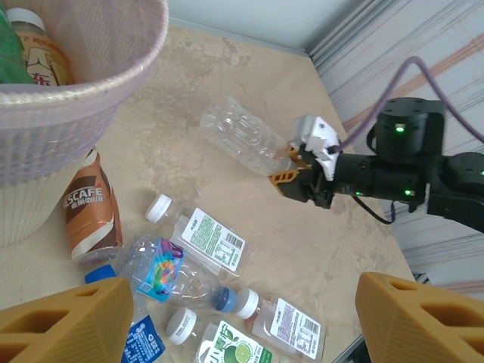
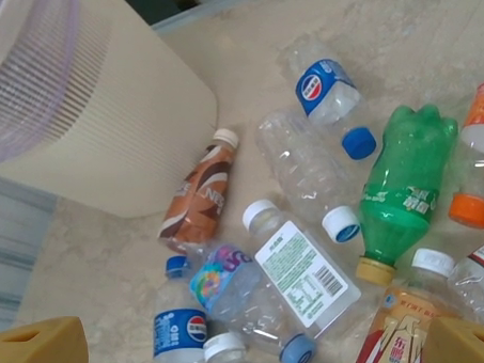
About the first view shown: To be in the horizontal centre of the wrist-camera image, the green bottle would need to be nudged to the right.
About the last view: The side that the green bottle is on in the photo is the right.
